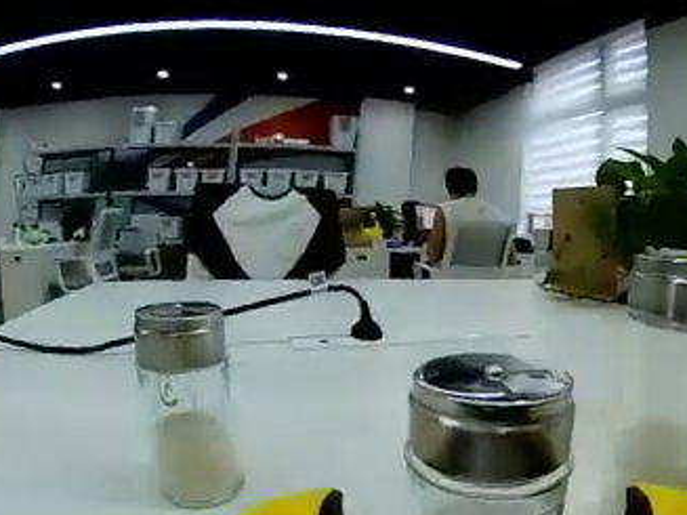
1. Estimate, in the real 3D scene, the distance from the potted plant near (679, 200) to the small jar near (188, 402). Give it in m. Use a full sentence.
The estimated distance from the small jar near (188, 402) to the potted plant near (679, 200) is 0.822 meters.
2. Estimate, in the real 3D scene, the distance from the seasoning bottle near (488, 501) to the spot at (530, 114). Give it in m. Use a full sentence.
The estimated distance from the spot at (530, 114) to the seasoning bottle near (488, 501) is 4.558 meters.
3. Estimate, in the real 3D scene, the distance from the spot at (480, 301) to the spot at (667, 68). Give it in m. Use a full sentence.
The estimated distance from the spot at (667, 68) to the spot at (480, 301) is 2.698 meters.
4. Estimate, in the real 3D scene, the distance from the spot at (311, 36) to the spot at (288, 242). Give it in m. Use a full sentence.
The estimated distance from the spot at (288, 242) to the spot at (311, 36) is 3.786 meters.
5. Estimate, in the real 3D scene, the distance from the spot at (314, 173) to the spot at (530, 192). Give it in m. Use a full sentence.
The estimated distance from the spot at (530, 192) to the spot at (314, 173) is 2.408 meters.
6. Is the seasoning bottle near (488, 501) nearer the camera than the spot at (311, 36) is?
Yes
